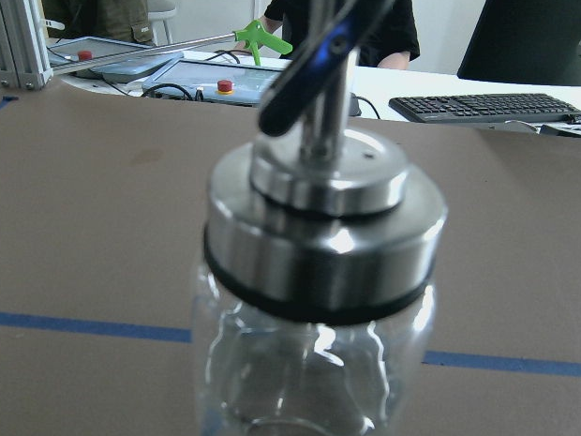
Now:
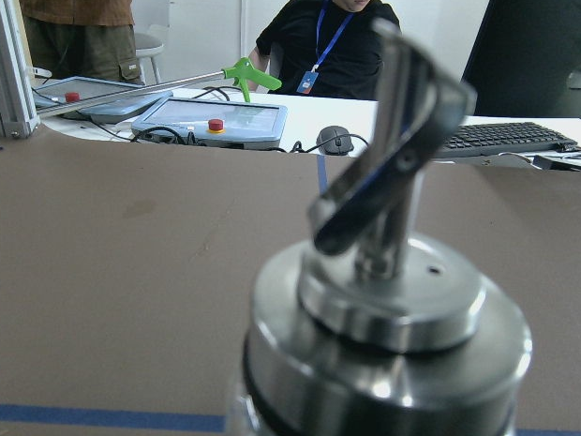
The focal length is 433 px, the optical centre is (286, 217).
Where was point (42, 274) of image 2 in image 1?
[55, 209]
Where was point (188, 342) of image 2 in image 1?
[188, 272]
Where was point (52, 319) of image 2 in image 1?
[63, 247]
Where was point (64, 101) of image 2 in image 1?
[76, 59]
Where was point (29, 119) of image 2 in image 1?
[43, 71]
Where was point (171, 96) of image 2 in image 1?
[181, 57]
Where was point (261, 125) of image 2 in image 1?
hidden
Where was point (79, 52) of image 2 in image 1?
[92, 12]
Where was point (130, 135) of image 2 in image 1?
[141, 94]
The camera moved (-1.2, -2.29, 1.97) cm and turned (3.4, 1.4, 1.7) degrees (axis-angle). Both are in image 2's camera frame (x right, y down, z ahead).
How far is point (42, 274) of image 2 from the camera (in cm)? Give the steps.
Same point in image 1: (55, 209)
Lens distortion: small
Corrected for the turn = (55, 209) rotated by (-3.4, -1.4, -1.7) degrees = (41, 242)
Parallax in y = 242 - 274 = -32 px
Pixels from centre = 242 - 217 = 25 px
Depth = (focal length * move down - pixels from centre * move ahead) / parallax = (433 * (-2.29) - 25 * 1.97) / (-32) = (-991.57 - 49.25) / (-32) = -1040.82 / (-32) = 32.5 cm
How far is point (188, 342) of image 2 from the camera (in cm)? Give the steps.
Same point in image 1: (188, 272)
Lens distortion: small
Corrected for the turn = (188, 272) rotated by (-3.4, -1.4, -1.7) degrees = (178, 302)
Parallax in y = 302 - 342 = -40 px
Pixels from centre = 302 - 217 = 85 px
Depth = (focal length * move down - pixels from centre * move ahead) / parallax = (433 * (-2.29) - 85 * 1.97) / (-40) = (-991.57 - 167.45) / (-40) = -1159.02 / (-40) = 29.0 cm
